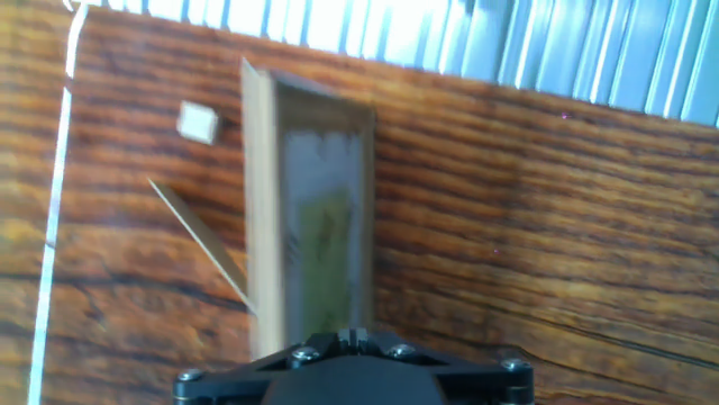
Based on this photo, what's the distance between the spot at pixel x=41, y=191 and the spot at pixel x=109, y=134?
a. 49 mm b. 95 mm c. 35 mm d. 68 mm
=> b
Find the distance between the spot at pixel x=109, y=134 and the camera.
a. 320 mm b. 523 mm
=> b
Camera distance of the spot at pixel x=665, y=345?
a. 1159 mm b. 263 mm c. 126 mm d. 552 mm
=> d
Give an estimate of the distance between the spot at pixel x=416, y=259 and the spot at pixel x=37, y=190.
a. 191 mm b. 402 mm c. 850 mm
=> b
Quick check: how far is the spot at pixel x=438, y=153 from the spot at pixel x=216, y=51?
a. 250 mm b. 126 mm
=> a
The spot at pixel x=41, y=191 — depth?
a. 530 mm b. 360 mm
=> a
